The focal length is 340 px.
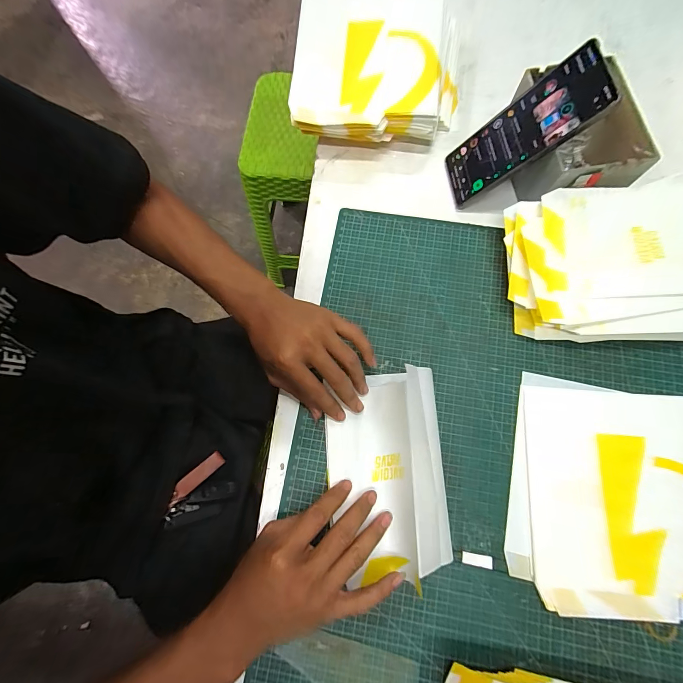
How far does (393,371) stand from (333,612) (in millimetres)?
214

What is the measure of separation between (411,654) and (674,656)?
227 millimetres

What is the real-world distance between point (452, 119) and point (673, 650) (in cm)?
60.3

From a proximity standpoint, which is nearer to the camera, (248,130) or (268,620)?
(268,620)

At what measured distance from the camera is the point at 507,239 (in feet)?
1.19

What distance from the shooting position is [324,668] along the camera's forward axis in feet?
0.97

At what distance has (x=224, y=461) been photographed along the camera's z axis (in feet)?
1.49

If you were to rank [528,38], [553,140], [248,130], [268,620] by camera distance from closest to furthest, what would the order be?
[268,620] → [553,140] → [528,38] → [248,130]

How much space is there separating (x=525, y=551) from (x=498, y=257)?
30.4cm

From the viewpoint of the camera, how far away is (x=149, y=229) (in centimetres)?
35.1

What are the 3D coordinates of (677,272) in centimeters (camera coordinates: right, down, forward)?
(32.9, -6.7, 32.8)

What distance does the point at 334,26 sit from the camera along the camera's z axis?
1.414 feet

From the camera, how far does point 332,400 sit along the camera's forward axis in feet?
1.07

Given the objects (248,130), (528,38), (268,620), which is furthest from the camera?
(248,130)

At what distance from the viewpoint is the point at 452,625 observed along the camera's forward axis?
30.1 centimetres

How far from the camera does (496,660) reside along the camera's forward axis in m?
0.29

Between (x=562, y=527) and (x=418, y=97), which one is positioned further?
(x=418, y=97)

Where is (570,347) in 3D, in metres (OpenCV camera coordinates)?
(0.246, 0.007, 0.362)

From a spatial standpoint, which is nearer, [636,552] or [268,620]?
[268,620]

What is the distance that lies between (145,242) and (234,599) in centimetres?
35.4

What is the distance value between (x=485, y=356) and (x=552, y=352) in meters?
0.07

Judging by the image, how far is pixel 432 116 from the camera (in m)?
0.39

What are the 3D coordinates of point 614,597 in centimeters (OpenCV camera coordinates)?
(24.1, 22.5, 29.6)
